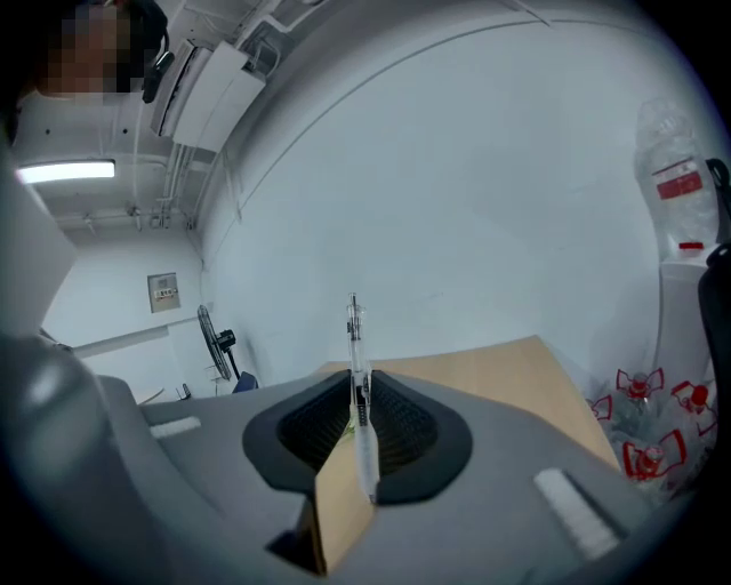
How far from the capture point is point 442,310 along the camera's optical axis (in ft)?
2.020

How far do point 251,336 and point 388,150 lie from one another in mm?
1865

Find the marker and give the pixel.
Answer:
[356,333]

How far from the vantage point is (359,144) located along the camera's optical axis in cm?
70.1

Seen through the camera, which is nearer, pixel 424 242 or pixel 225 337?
pixel 424 242

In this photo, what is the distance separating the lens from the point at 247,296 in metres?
1.458

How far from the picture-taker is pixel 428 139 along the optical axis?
544 millimetres

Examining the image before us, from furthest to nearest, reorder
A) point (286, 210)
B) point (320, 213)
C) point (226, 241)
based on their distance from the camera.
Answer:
point (226, 241), point (286, 210), point (320, 213)

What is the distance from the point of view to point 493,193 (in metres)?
0.467

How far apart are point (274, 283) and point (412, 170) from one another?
1.094 metres

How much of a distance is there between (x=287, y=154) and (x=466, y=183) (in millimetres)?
1134

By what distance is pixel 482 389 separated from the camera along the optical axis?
13.92 inches

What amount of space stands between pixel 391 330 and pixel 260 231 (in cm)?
119.1

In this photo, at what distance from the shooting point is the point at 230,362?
1568 mm

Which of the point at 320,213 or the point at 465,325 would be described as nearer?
the point at 465,325

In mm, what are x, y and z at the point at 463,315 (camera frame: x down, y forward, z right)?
(107, 577, 378)

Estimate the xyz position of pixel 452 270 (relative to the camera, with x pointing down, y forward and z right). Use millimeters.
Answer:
(-60, 580, 334)

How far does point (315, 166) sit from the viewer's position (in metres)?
0.852
